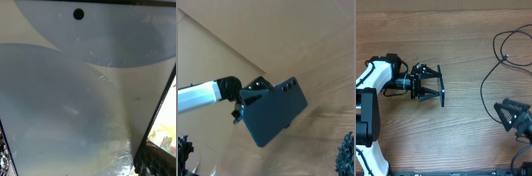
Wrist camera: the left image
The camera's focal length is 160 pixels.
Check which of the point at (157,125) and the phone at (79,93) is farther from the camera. point at (157,125)
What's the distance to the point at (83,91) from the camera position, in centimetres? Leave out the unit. 7.0
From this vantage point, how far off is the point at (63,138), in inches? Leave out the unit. 3.3
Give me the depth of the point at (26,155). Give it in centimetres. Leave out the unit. 8.9
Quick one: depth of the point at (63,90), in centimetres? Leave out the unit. 6.9
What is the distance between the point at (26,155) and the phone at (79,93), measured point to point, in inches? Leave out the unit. 2.1
